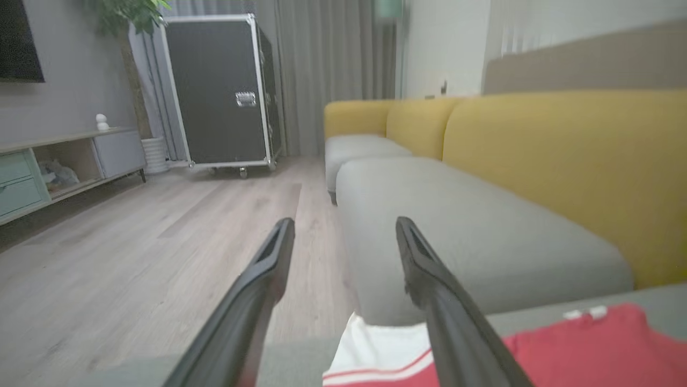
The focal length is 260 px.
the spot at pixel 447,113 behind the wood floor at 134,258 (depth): 1.0 feet
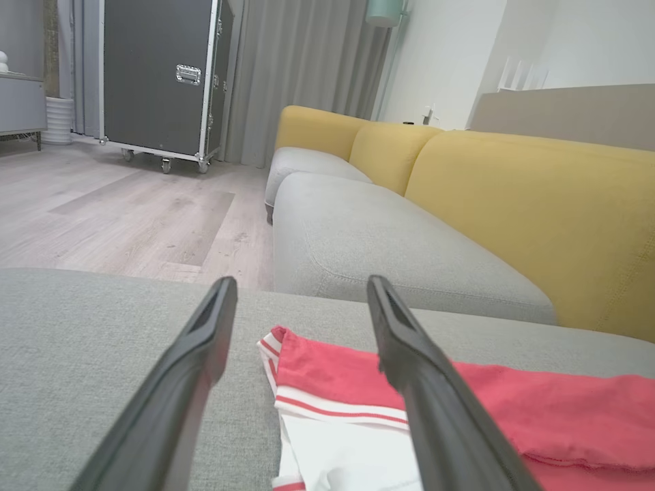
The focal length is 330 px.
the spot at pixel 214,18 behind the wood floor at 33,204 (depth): 2.4 feet
